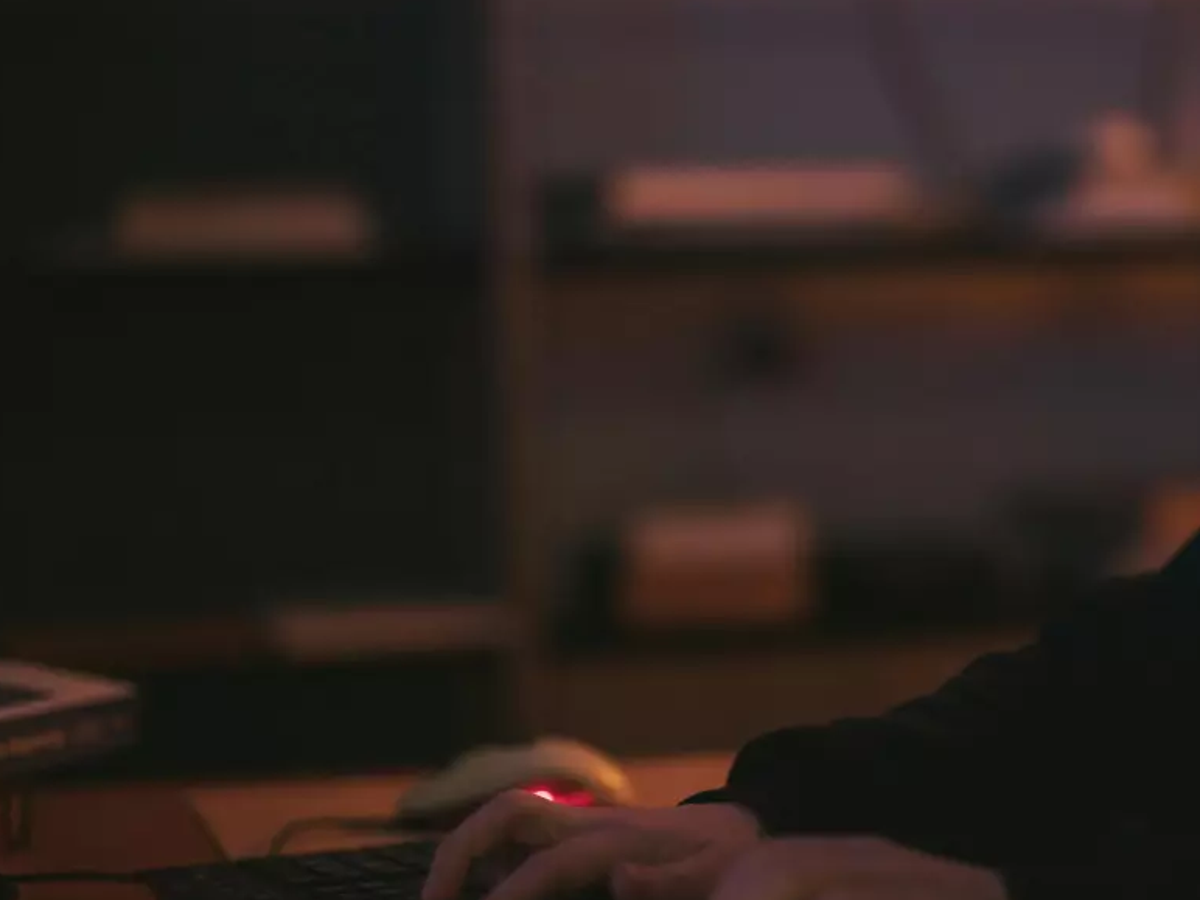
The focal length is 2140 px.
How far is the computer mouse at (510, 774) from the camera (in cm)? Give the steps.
Edges: (396, 804), (627, 779)
Actual size ≈ 11.9 cm
Size in pixels = √((627 - 396)² + (804 - 779)²) = 232 px
Distance from the camera = focal length × actual size / size in pixels = 2140 × 11.9 / 232 = 109.8 cm
